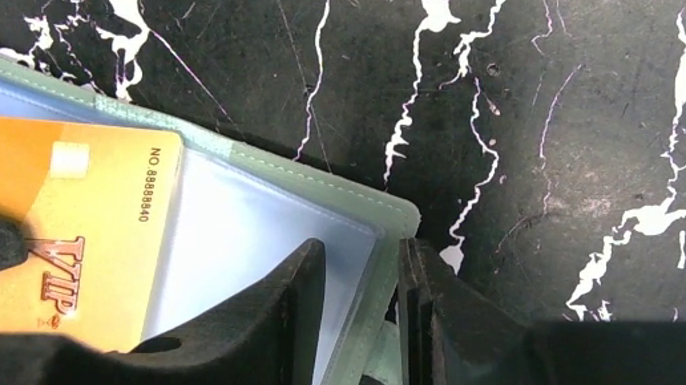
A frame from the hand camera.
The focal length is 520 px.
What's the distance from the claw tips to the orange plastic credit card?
0.077 meters
